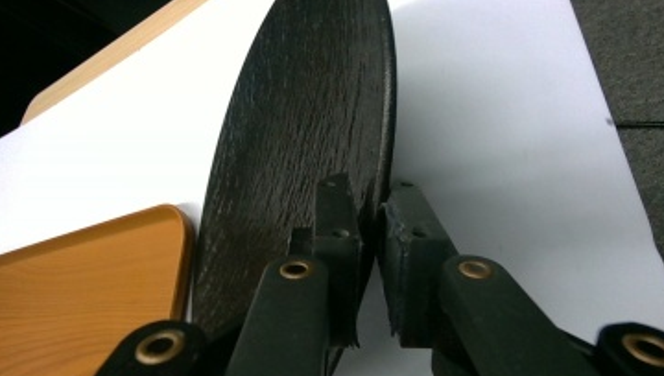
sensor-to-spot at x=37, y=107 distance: 26.1 inches.
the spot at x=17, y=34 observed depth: 46.8 inches.
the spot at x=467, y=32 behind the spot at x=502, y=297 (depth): 5.9 inches.
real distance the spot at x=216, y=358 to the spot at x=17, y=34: 60.6 inches.
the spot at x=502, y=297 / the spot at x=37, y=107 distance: 31.8 inches.
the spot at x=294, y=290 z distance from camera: 2.7 inches.
